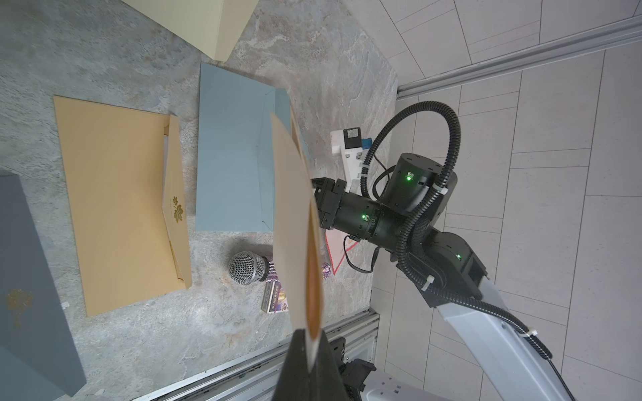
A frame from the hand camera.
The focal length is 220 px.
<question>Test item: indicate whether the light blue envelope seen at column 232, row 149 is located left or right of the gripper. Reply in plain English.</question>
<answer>Left, no doubt.</answer>
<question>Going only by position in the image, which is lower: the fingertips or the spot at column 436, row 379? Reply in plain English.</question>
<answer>In the image, the spot at column 436, row 379 appears lower than the fingertips.</answer>
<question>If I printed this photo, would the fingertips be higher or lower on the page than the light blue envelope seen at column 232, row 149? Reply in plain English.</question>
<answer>The fingertips are lower in the photo.</answer>
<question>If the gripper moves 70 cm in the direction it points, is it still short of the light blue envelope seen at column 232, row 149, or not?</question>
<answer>no</answer>
